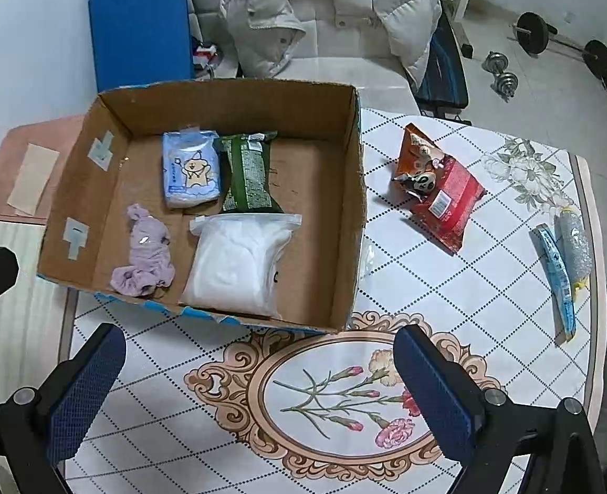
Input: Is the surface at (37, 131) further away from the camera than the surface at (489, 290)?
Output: Yes.
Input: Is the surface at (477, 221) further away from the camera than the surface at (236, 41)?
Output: No.
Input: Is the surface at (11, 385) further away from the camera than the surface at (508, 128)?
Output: No.
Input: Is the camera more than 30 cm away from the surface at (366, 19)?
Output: Yes.
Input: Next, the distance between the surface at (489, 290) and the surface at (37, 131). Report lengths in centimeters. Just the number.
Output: 80.8
